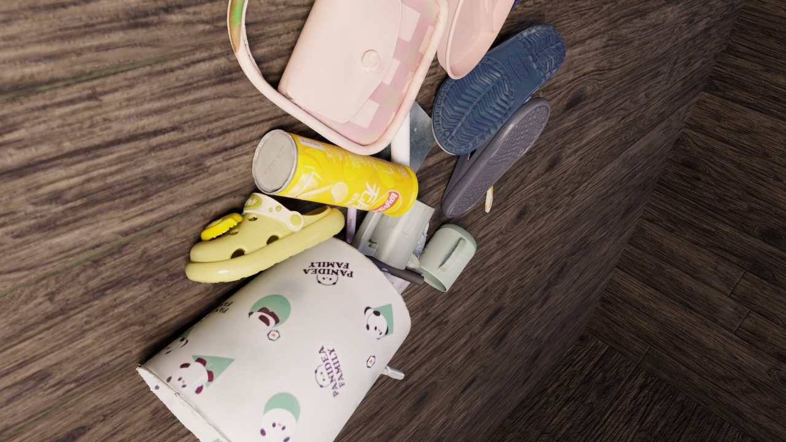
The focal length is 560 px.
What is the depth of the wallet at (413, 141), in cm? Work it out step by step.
Opposite edges: (417, 102), (377, 157)
Real size parallel to the image plane ≈ 9.9 cm
Size in the image = √((417 − 377)² + (157 − 102)²) = 68 px
Depth = focal length × real size / size in the image = 560 × 9.9 / 68 = 81.5 cm
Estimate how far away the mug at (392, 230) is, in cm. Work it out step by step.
Opposite edges: (419, 200), (387, 264)
Real size parallel to the image plane ≈ 10.4 cm
Size in the image = √((419 − 387)² + (264 − 200)²) = 72 px
Depth = focal length × real size / size in the image = 560 × 10.4 / 72 = 80.9 cm
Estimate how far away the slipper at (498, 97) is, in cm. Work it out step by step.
Opposite edges: (434, 136), (558, 32)
Real size parallel to the image plane ≈ 24.3 cm
Size in the image = √((558 − 434)² + (136 − 32)²) = 162 px
Depth = focal length × real size / size in the image = 560 × 24.3 / 162 = 84.0 cm
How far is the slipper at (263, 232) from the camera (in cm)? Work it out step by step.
Opposite edges: (188, 279), (336, 209)
Real size parallel to the image plane ≈ 18.3 cm
Size in the image = √((336 − 188)² + (279 − 209)²) = 164 px
Depth = focal length × real size / size in the image = 560 × 18.3 / 164 = 62.5 cm
